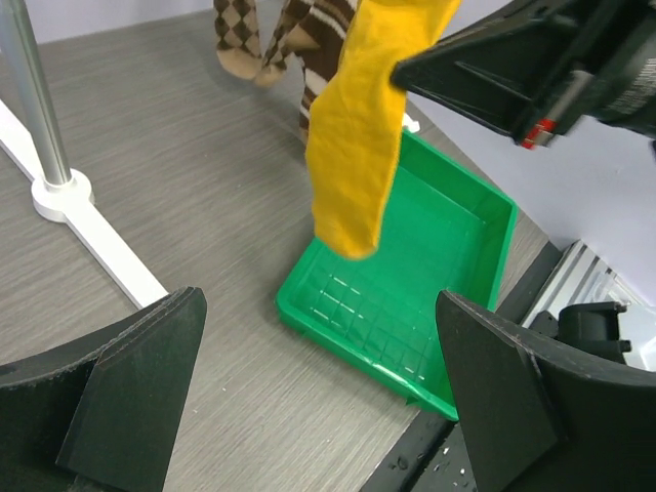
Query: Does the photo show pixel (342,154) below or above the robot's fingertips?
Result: Above.
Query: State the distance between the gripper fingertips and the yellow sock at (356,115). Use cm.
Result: 15.8 cm.
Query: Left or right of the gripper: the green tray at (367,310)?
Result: Right.
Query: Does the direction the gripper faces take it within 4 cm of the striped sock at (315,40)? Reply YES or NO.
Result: NO.
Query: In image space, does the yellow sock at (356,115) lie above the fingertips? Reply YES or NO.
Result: YES.
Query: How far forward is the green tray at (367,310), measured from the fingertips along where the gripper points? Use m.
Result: 0.190 m.
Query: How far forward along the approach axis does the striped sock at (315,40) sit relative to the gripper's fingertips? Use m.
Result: 0.422 m.
